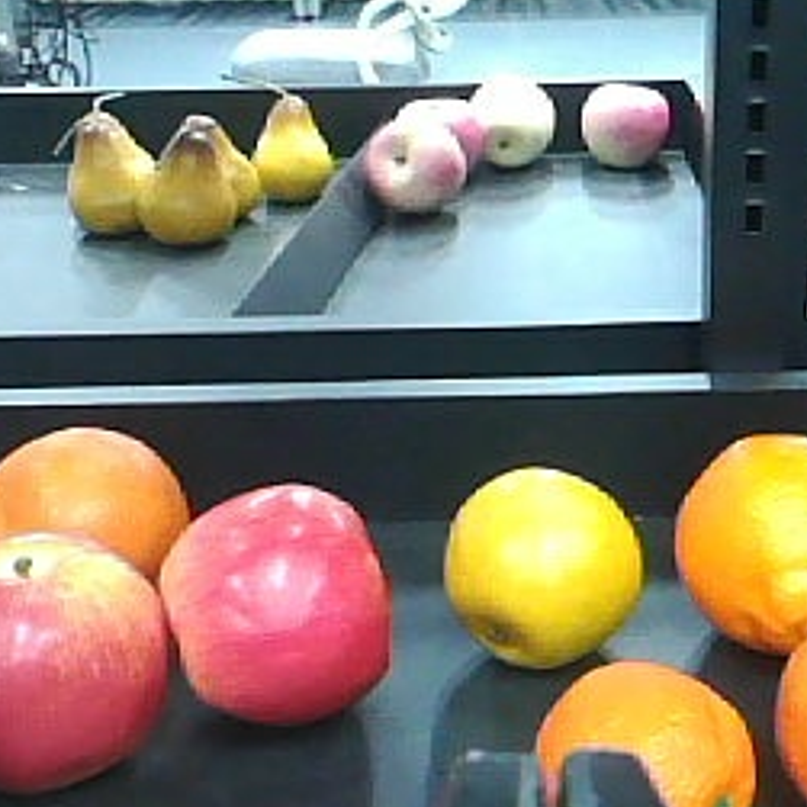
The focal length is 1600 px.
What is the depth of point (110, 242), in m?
1.294
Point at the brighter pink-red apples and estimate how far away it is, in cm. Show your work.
Location: (33, 660)
Edge pixels: (33, 535), (33, 792)
Apparent span = 792 - 535 = 257 px
Actual span ≈ 9.5 cm
Depth = focal length · actual span / apparent span = 1600 · 9.5 / 257 = 59.1 cm
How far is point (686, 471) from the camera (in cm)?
81.2
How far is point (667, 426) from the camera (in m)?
0.801
